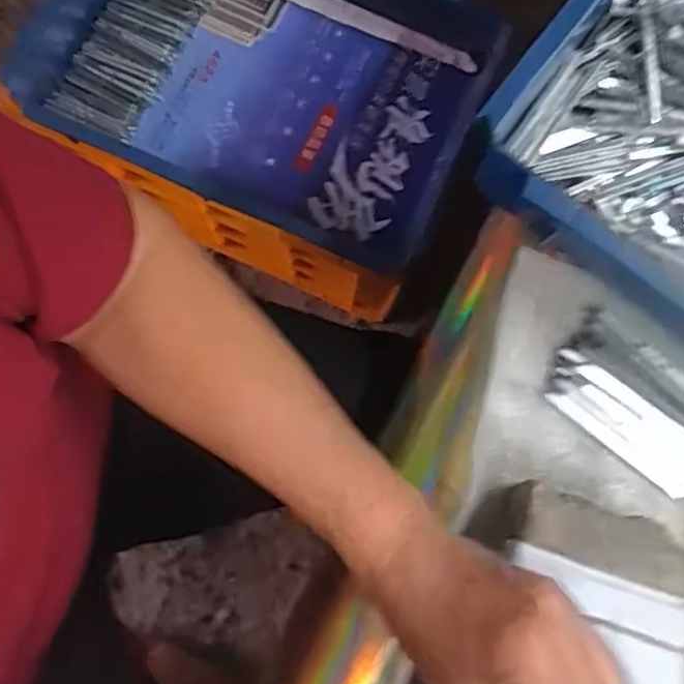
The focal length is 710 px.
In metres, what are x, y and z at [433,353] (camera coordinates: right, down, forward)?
(0.057, 0.005, 0.448)

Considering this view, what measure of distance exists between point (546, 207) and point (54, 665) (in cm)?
36.9

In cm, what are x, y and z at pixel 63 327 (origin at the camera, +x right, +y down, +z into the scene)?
(-12.0, -0.8, 30.8)

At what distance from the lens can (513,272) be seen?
0.407 meters

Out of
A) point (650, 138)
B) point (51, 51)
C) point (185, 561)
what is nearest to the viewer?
point (650, 138)

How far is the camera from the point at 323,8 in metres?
0.694

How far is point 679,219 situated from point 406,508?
0.230m

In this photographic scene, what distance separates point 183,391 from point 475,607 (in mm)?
151

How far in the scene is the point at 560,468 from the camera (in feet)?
1.332

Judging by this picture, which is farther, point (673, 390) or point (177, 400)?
point (673, 390)

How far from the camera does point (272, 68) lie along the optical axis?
68.8 centimetres

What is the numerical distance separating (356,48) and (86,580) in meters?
0.531

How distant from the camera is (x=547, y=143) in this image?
0.402 meters

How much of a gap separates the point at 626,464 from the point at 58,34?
0.634 metres

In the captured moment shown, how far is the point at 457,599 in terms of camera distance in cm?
31.0

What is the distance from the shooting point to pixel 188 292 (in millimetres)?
313

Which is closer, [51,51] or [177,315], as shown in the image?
[177,315]

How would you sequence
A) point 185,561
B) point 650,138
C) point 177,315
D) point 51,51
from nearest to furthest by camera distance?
point 177,315 → point 650,138 → point 51,51 → point 185,561

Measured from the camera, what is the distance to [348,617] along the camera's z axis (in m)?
0.417

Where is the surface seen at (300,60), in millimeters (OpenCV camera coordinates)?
(-43, -290, 690)

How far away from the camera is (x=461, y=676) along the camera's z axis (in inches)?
11.89

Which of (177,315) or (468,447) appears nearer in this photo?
(177,315)

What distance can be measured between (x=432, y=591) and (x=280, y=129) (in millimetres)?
500
